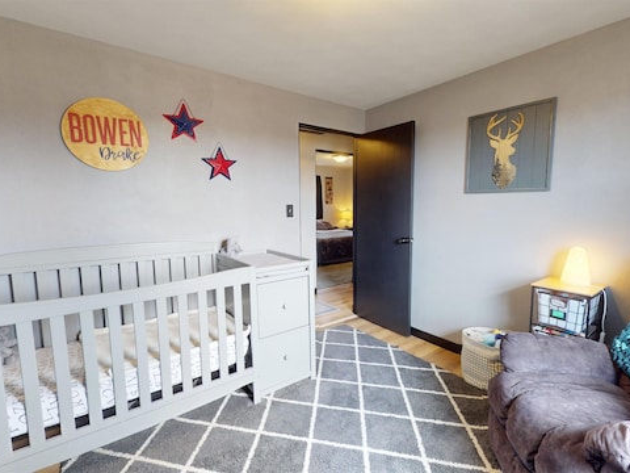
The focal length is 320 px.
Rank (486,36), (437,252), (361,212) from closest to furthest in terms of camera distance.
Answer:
(486,36)
(437,252)
(361,212)

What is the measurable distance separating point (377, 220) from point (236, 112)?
157cm

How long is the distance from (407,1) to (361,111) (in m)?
1.76

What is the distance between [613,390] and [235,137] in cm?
271

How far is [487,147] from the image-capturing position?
7.31ft

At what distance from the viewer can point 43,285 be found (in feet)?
6.52

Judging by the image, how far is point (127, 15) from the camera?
5.68 feet

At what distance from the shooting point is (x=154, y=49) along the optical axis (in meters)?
2.12

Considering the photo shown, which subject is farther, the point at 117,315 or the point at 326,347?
the point at 326,347

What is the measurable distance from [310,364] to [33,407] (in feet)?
4.60

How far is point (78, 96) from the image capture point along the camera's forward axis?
2006 mm

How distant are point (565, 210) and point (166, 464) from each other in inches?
102

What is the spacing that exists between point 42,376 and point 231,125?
1894mm

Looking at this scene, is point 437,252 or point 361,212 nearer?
point 437,252

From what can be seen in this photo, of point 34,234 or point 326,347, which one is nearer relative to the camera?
point 34,234

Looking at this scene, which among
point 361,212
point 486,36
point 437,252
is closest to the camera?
point 486,36

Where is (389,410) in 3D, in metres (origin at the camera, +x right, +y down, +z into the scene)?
(0.45, 1.03, 1.85)

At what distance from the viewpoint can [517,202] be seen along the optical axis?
2103 mm

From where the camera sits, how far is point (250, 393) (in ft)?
6.77

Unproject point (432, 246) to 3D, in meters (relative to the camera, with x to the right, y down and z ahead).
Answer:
(1.05, 0.09, 2.70)

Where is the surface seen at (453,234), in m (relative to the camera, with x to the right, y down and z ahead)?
(1.16, -0.02, 2.53)

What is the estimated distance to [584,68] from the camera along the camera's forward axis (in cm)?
174

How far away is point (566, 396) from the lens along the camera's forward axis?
1.20 m
